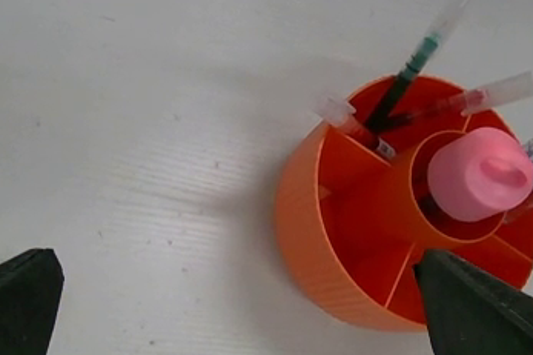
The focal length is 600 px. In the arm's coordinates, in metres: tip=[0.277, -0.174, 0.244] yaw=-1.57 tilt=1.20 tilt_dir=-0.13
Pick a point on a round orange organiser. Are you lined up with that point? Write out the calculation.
Round orange organiser: at (352, 226)
Where the gripper would land if lowered vertically: (134, 329)
Gap right in the image ~ 0.121 m
Gap up in the image ~ 0.059 m
Image right, in the arm's axes = (cos(yaw), sin(yaw)) = (cos(-1.57), sin(-1.57)) = (0.001, -1.000)
Image up, in the arm's axes = (-sin(yaw), cos(yaw)) = (1.000, 0.001)
Move = gap right * image right + gap up * image up = 0.121 * (0.001, -1.000) + 0.059 * (1.000, 0.001) = (0.059, -0.121) m
Goal = tip + move = (0.277, -0.174) + (0.059, -0.121) = (0.336, -0.295) m
Distance to move = sqrt(0.059**2 + (-0.121)**2) = 0.135 m
Lined up (within 0.02 m)? 0.135 >= 0.02, so no
